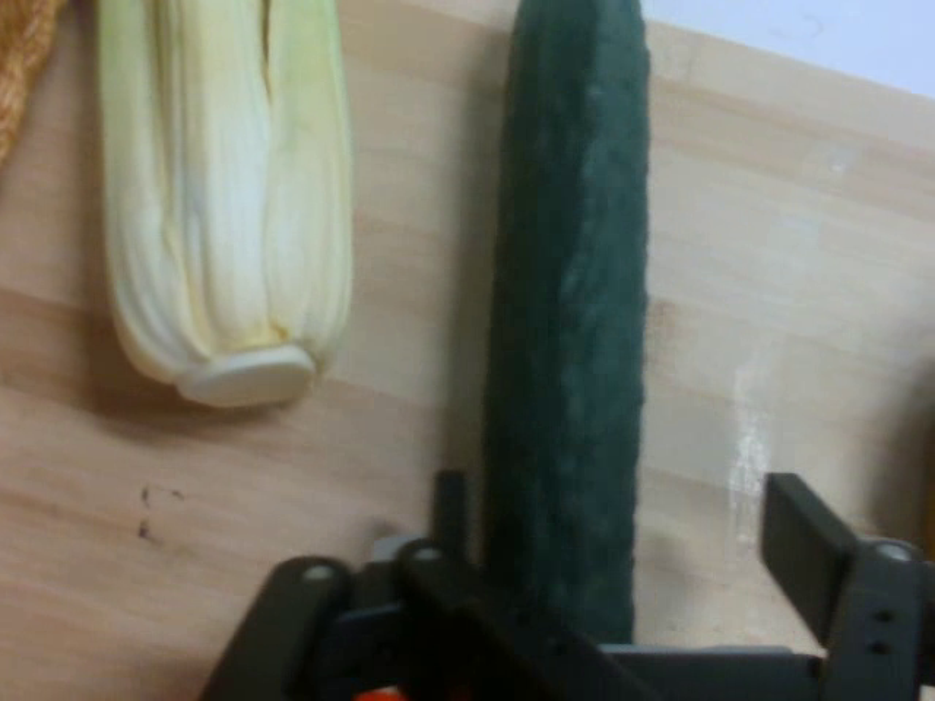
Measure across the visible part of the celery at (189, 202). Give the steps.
Physical size ≈ 5.6 cm
Edges: (102, 207), (350, 195)
Size in the image = √((350 - 102)² + (207 - 195)²) = 248 px
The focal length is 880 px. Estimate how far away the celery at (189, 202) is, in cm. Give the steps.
Depth = focal length · physical size / size in the image = 880 · 5.6 / 248 = 19.9 cm
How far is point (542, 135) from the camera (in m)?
0.212
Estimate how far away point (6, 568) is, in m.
0.205
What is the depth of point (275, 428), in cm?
22.2
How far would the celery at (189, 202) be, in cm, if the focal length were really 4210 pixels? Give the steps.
Depth = focal length · physical size / size in the image = 4210 · 5.6 / 248 = 95.1 cm
